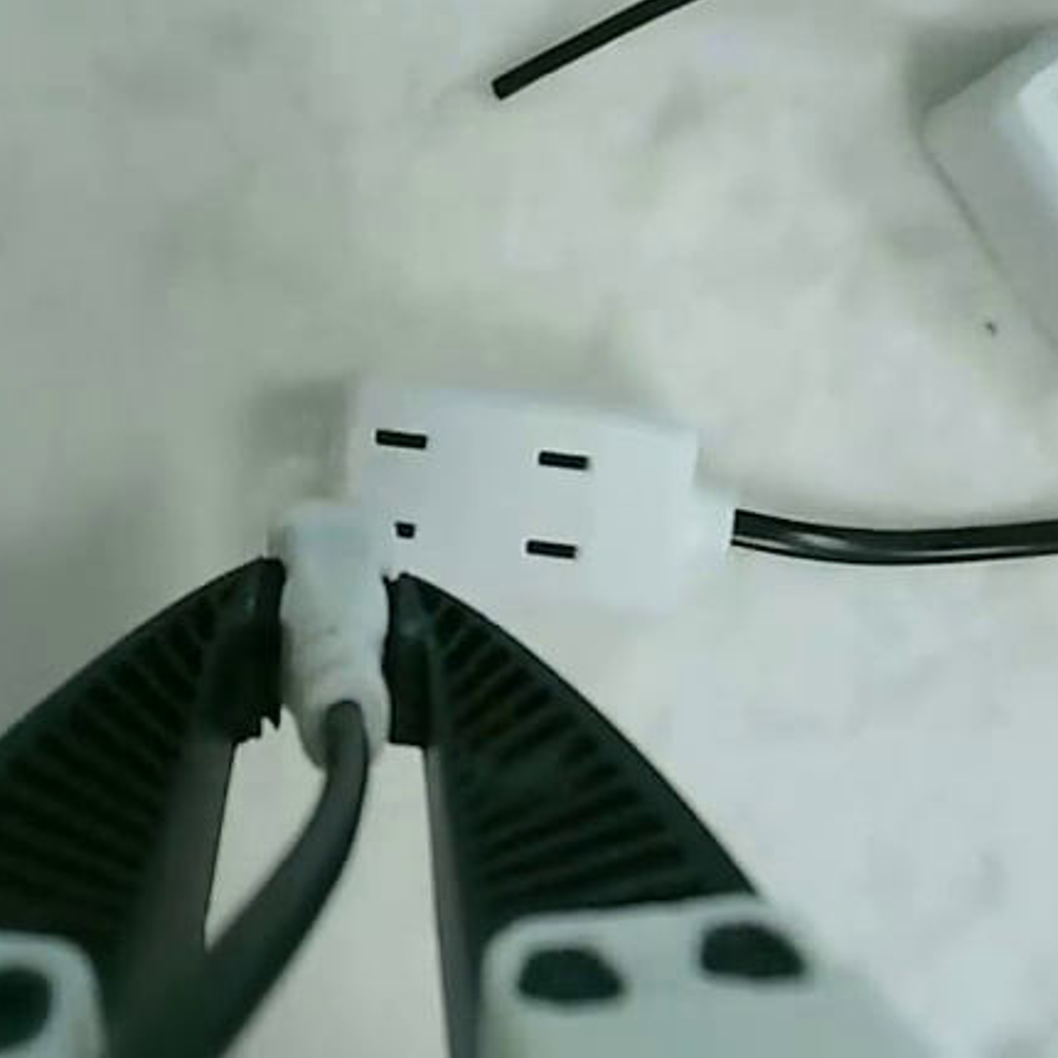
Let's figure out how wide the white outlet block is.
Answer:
1.3 in
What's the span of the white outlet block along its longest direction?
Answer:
2.3 in
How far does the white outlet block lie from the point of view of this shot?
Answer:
6.3 in
